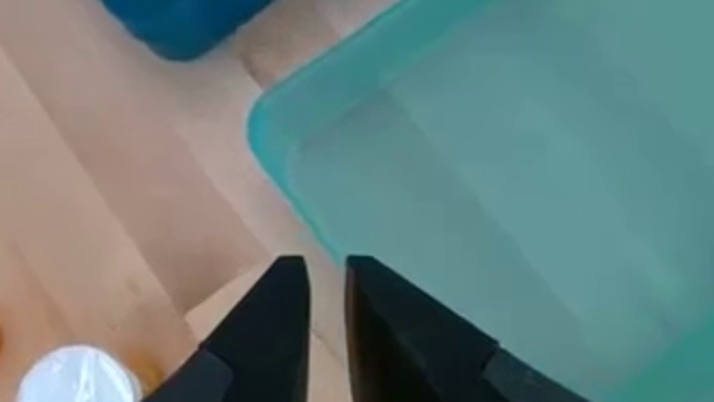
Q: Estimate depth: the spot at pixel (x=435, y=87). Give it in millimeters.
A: 336
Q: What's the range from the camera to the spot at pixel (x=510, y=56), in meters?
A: 0.341
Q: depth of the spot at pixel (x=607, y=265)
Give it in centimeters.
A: 32.2
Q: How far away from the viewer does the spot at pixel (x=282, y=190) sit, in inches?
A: 11.7
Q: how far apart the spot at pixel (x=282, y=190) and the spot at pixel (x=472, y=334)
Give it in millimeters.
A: 223
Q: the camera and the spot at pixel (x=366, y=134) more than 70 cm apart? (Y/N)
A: N
